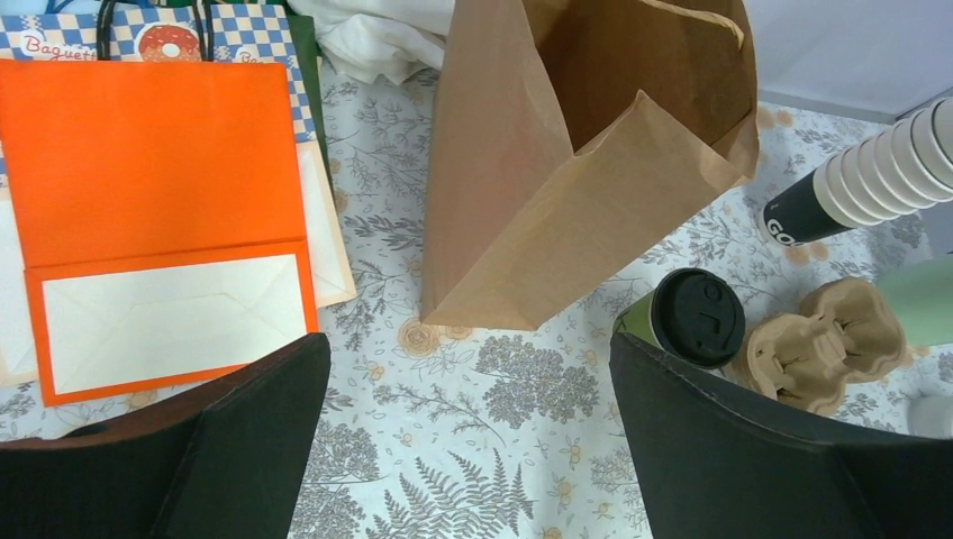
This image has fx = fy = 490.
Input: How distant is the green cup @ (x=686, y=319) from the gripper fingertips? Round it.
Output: approximately 30 centimetres
